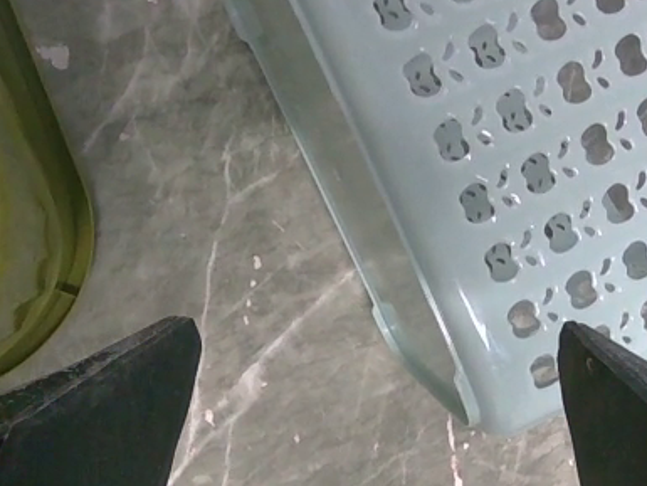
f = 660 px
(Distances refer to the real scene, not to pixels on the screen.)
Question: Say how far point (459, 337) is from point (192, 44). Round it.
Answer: My estimate is 0.21 meters.

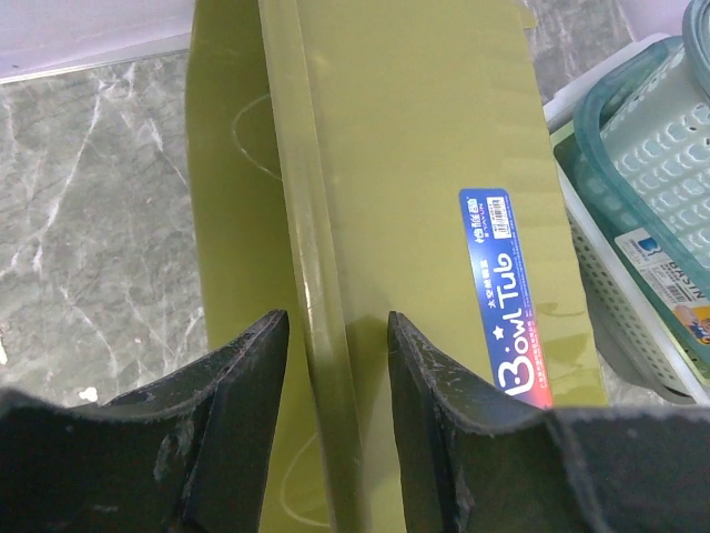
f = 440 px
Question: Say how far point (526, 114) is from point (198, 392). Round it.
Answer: My estimate is 0.19 meters.

